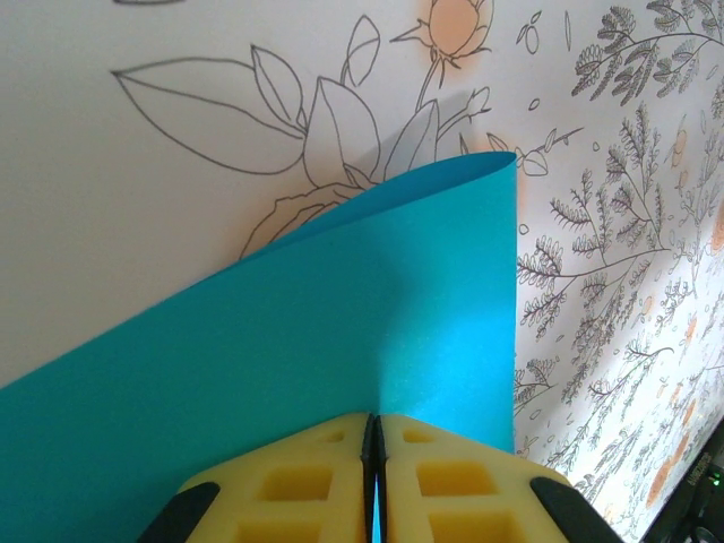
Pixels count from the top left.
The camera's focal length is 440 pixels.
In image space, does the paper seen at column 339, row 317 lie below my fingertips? no
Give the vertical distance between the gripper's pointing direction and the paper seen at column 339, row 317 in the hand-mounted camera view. up by 3.1 cm
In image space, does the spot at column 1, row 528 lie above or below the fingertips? below
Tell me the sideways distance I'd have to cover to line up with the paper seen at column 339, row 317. left by 0.6 cm
